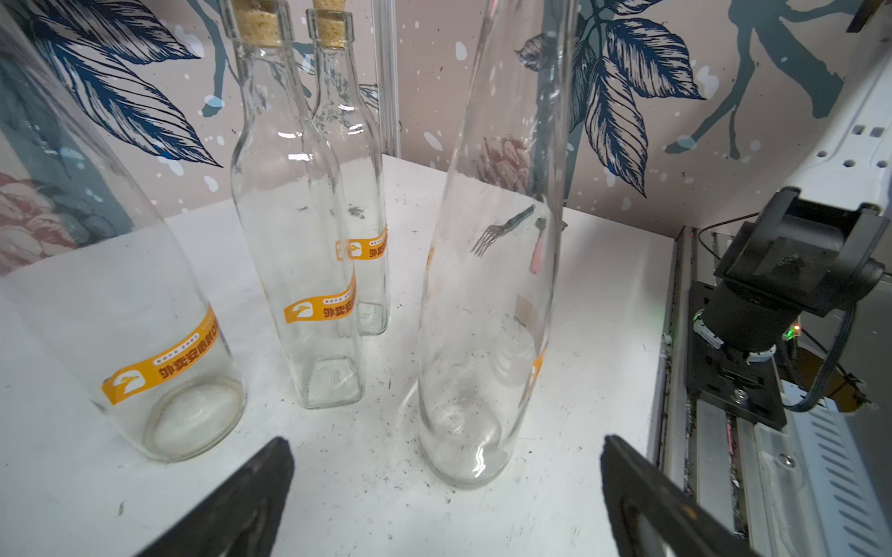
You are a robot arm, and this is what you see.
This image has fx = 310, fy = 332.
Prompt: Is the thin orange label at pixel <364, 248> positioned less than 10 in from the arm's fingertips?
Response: yes

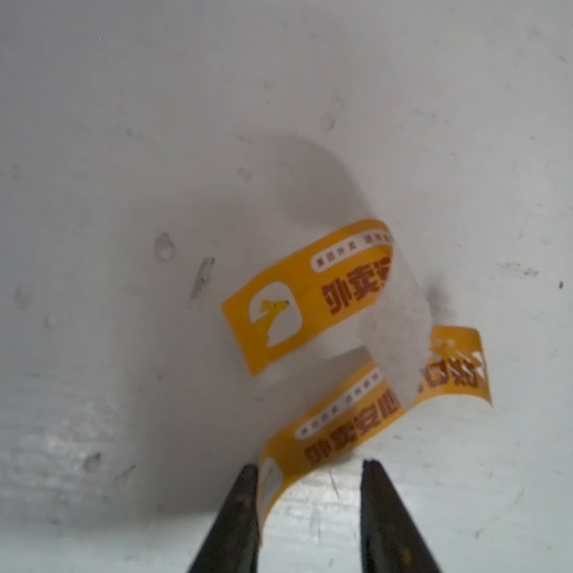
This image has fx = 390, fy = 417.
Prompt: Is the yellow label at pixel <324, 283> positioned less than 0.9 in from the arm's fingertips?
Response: no

